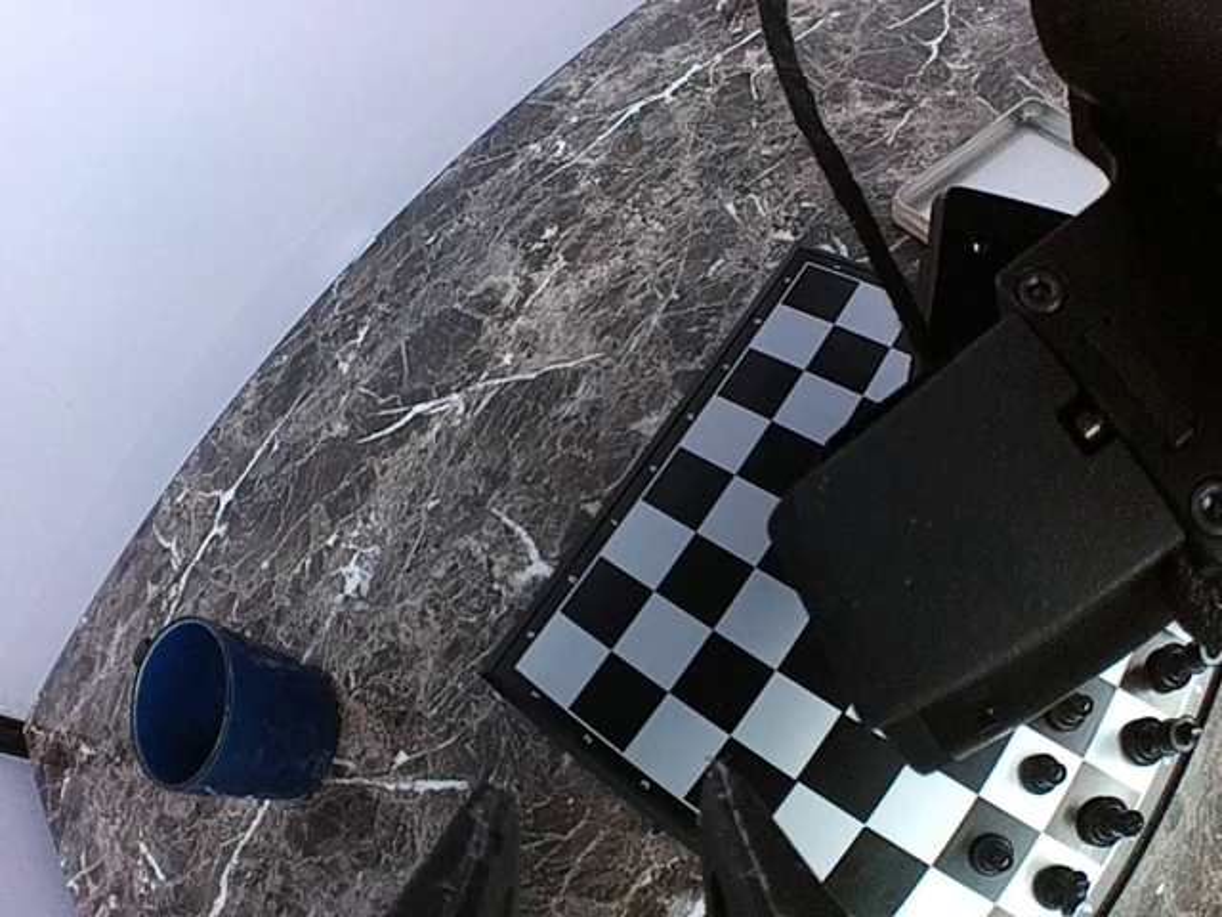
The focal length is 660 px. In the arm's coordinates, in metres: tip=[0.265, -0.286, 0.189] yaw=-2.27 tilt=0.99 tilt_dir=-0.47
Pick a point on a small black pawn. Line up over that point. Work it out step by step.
Small black pawn: at (1041, 772)
Going straight down, the gripper lands at: (750, 802)
Offset right in the image ≈ 0.114 m
Offset up in the image ≈ -0.007 m (measured in the arm's xy plane; from this camera angle, the point appears above the landing spot)
Image right, in the arm's axes = (cos(yaw), sin(yaw)) = (cos(-2.27), sin(-2.27)) = (-0.644, -0.765)
Image up, in the arm's axes = (-sin(yaw), cos(yaw)) = (0.765, -0.644)
Move = offset right × image right + offset up × image up = 0.114 × (-0.644, -0.765) + (-0.007) × (0.765, -0.644) = (-0.079, -0.083) m
Goal = tip + move = (0.265, -0.286) + (-0.079, -0.083) = (0.186, -0.369) m
Distance to move = √((-0.079)² + (-0.083)²) = 0.115 m
Lined up to begin with (within 0.02 m)? 0.115 ≥ 0.02, so no
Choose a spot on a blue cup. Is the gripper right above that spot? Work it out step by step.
Blue cup: at (231, 717)
Going straight down, the gripper lands at: (750, 802)
Offset right in the image ≈ -0.208 m
Offset up in the image ≈ 0.027 m
Image right, in the arm's axes = (cos(yaw), sin(yaw)) = (cos(-2.27), sin(-2.27)) = (-0.644, -0.765)
Image up, in the arm's axes = (-sin(yaw), cos(yaw)) = (0.765, -0.644)
Move = offset right × image right + offset up × image up = -0.208 × (-0.644, -0.765) + 0.027 × (0.765, -0.644) = (0.155, 0.142) m
Goal = tip + move = (0.265, -0.286) + (0.155, 0.142) = (0.420, -0.144) m
Distance to move = √(0.155² + 0.142²) = 0.210 m
Lined up (within 0.02 m)? 0.210 ≥ 0.02, so no
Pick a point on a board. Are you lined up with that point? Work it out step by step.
Board: at (663, 658)
Going straight down, the gripper lands at: (750, 802)
Offset right in the image ≈ -0.029 m
Offset up in the image ≈ 0.063 m
Image right, in the arm's axes = (cos(yaw), sin(yaw)) = (cos(-2.27), sin(-2.27)) = (-0.644, -0.765)
Image up, in the arm's axes = (-sin(yaw), cos(yaw)) = (0.765, -0.644)
Move = offset right × image right + offset up × image up = -0.029 × (-0.644, -0.765) + 0.063 × (0.765, -0.644) = (0.067, -0.018) m
Goal = tip + move = (0.265, -0.286) + (0.067, -0.018) = (0.332, -0.304) m
Distance to move = √(0.067² + (-0.018)²) = 0.069 m
Lined up (within 0.02 m)? 0.069 ≥ 0.02, so no
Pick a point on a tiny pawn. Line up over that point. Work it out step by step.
Tiny pawn: at (1066, 717)
Going straight down, the gripper lands at: (750, 802)
Offset right in the image ≈ 0.127 m
Offset up in the image ≈ 0.012 m
Image right, in the arm's axes = (cos(yaw), sin(yaw)) = (cos(-2.27), sin(-2.27)) = (-0.644, -0.765)
Image up, in the arm's axes = (-sin(yaw), cos(yaw)) = (0.765, -0.644)
Move = offset right × image right + offset up × image up = 0.127 × (-0.644, -0.765) + 0.012 × (0.765, -0.644) = (-0.073, -0.105) m
Goal = tip + move = (0.265, -0.286) + (-0.073, -0.105) = (0.192, -0.391) m
Distance to move = √((-0.073)² + (-0.105)²) = 0.128 m
Lined up to begin with (within 0.02 m)? 0.128 ≥ 0.02, so no
